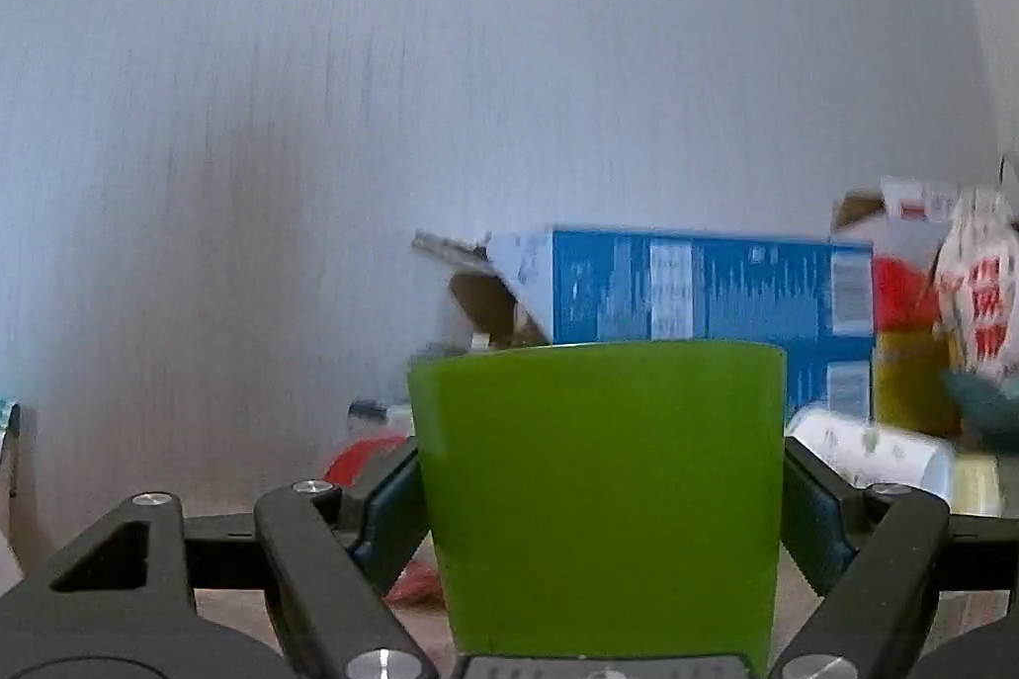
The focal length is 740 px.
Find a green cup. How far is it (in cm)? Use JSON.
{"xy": [602, 489], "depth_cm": 11.0}
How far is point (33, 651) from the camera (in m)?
0.05
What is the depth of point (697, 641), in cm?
11.1
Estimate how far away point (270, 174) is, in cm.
74.2
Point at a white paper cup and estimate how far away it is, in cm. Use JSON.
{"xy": [866, 454], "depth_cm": 33.2}
